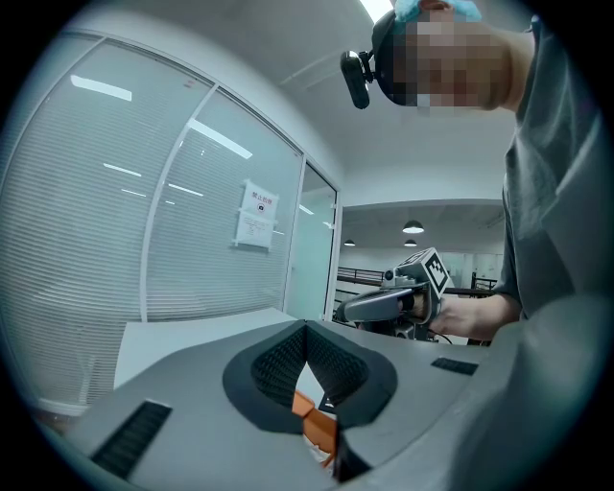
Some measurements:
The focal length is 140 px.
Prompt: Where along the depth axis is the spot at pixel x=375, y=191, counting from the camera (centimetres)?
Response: 203.2 cm

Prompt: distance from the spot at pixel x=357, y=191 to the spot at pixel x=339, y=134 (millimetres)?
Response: 1131 mm

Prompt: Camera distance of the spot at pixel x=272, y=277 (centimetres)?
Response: 121.2 cm

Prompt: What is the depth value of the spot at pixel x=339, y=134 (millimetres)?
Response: 2187 mm

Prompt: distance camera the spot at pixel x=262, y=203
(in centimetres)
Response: 108.5 cm

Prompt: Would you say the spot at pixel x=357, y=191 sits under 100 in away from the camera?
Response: yes

